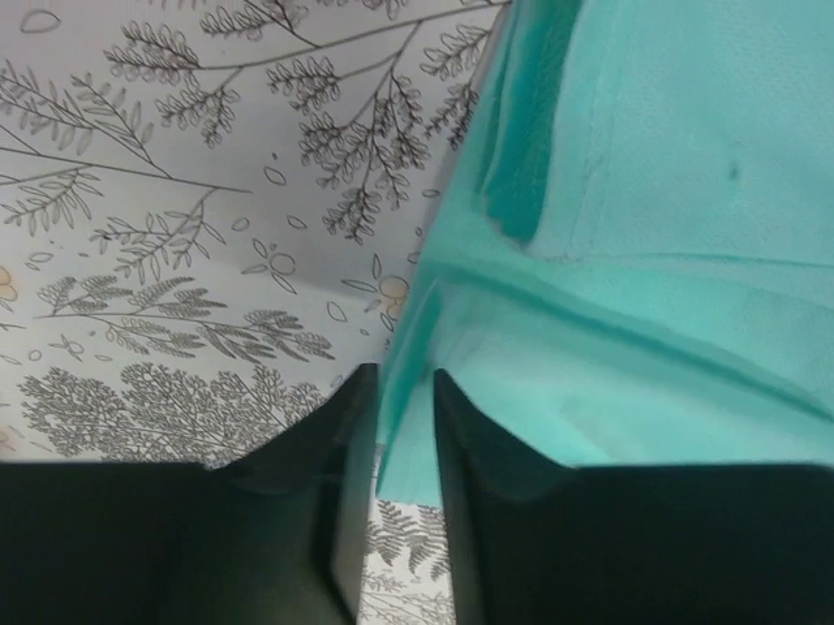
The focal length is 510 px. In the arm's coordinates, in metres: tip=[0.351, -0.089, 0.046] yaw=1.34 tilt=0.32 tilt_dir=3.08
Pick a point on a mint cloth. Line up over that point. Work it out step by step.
Mint cloth: at (623, 285)
Spot straight below the gripper: (407, 327)
Gap right in the picture ≈ 0.066 m
Gap up in the picture ≈ 0.020 m
Picture right, in the arm's axes = (cos(yaw), sin(yaw)) = (cos(1.34), sin(1.34)) = (0.229, 0.973)
Picture up, in the arm's axes = (-sin(yaw), cos(yaw)) = (-0.973, 0.229)
Move = gap right × picture right + gap up × picture up = 0.066 × (0.229, 0.973) + 0.020 × (-0.973, 0.229) = (-0.004, 0.069) m
Goal = tip + move = (0.351, -0.089) + (-0.004, 0.069) = (0.347, -0.020) m
Length of the move = √((-0.004)² + 0.069²) = 0.069 m
Lined up before the move (within 0.02 m)? 0.069 ≥ 0.02, so no
